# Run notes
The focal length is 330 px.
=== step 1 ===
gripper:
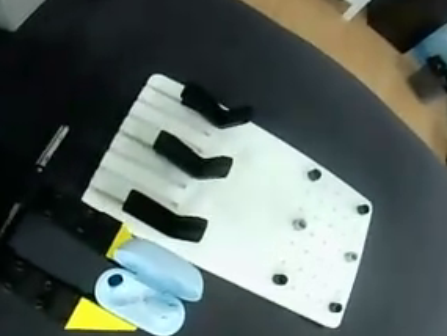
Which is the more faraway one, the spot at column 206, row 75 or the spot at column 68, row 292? the spot at column 206, row 75
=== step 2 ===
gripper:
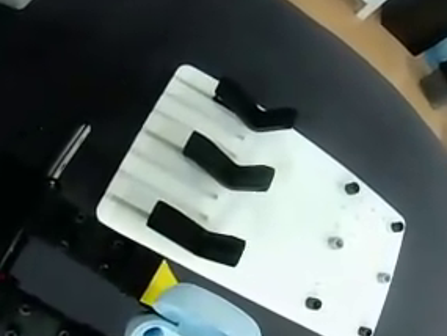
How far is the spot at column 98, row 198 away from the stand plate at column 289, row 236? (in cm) ~16.3 centimetres
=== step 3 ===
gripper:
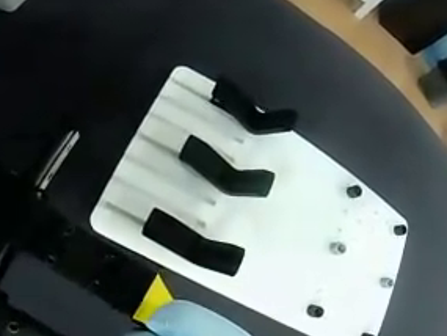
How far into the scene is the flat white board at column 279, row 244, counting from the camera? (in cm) ~26.9 centimetres
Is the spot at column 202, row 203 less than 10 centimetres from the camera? nope
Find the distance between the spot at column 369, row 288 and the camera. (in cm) ~29.6 centimetres
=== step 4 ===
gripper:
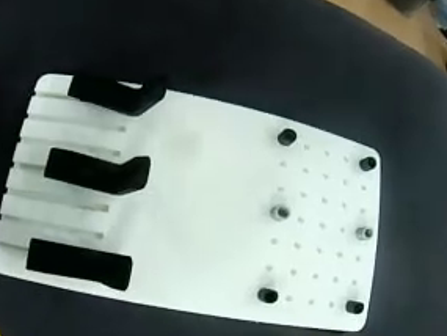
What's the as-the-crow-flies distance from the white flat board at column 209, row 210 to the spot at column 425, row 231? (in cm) ~22.5 centimetres
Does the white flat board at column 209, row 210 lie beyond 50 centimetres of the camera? nope
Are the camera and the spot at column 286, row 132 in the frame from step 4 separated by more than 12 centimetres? yep
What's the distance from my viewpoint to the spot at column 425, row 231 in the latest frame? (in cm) ~28.8 centimetres
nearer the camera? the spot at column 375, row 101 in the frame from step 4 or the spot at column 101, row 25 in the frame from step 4 the spot at column 101, row 25 in the frame from step 4
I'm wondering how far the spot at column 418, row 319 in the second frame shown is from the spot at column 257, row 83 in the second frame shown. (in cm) ~33.6 centimetres
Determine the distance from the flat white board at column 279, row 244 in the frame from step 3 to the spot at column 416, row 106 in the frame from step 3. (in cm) ~183.5 centimetres
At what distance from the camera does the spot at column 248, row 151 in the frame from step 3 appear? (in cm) ~28.1 centimetres
